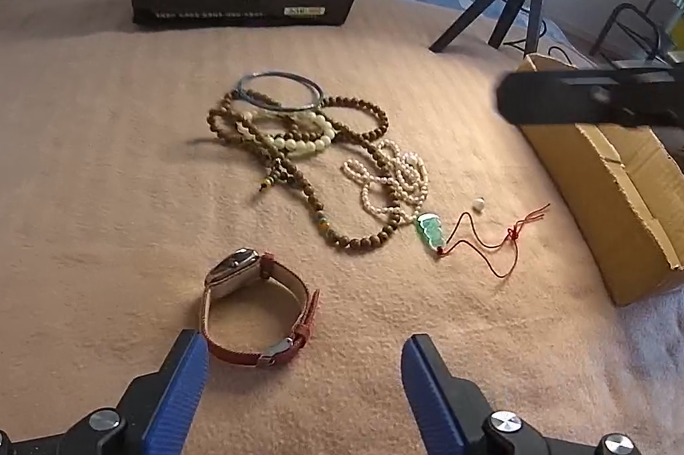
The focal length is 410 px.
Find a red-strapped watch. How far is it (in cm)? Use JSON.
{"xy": [244, 264], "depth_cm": 20.9}
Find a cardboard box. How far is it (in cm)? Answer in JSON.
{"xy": [650, 231], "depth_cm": 21.4}
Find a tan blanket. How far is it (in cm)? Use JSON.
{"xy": [50, 207], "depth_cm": 22.8}
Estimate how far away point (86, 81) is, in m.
0.30
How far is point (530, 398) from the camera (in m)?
0.21
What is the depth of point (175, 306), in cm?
20.9
